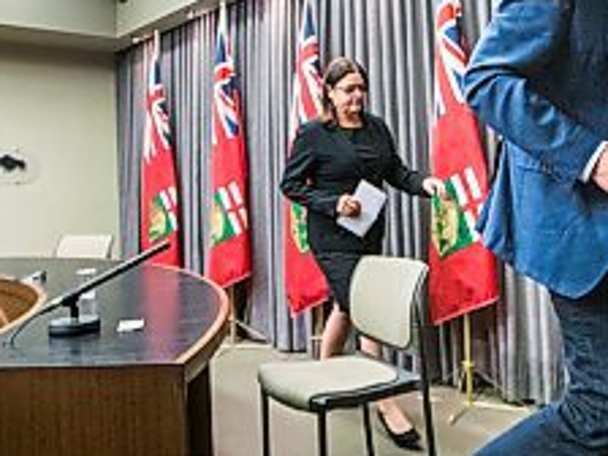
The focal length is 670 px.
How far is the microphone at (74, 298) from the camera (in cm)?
135.4
